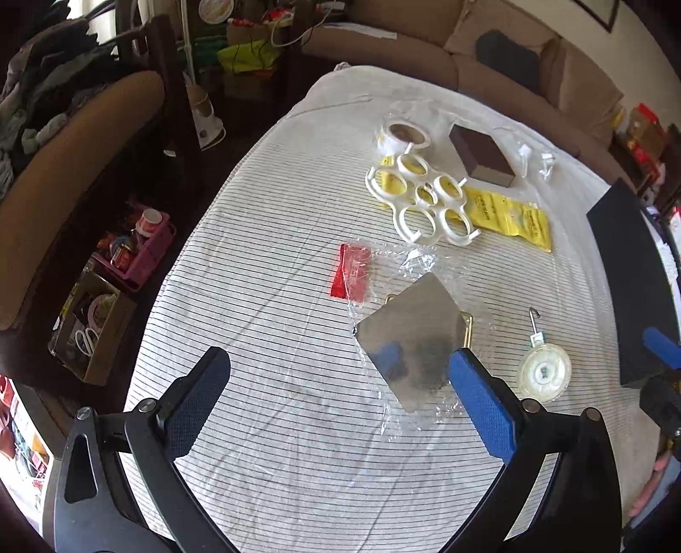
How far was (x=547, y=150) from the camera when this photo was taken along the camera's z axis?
39.4 cm

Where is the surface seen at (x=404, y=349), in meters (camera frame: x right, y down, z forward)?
(0.037, 0.042, 0.142)

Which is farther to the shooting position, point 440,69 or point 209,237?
point 440,69

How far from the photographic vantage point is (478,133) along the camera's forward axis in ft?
1.015

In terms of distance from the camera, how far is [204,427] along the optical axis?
0.131 meters

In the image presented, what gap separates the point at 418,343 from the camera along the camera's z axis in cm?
14.4

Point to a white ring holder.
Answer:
(422, 200)

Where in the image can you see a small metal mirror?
(415,338)

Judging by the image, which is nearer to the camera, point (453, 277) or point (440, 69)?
point (453, 277)

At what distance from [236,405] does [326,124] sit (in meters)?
0.316

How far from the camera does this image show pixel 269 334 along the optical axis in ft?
0.553

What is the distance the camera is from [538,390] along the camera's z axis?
0.157 metres

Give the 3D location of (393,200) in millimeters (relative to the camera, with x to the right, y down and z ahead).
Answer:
(46, -63, 211)

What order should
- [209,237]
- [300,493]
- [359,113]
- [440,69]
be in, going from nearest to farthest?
[300,493]
[209,237]
[359,113]
[440,69]

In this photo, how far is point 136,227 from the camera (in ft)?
1.669

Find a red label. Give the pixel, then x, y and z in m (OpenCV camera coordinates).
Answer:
(353, 277), at (0.011, 0.002, 0.197)

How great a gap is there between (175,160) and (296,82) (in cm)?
59.0

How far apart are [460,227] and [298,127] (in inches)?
8.75

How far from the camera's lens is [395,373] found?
140 millimetres

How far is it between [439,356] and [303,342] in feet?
0.288
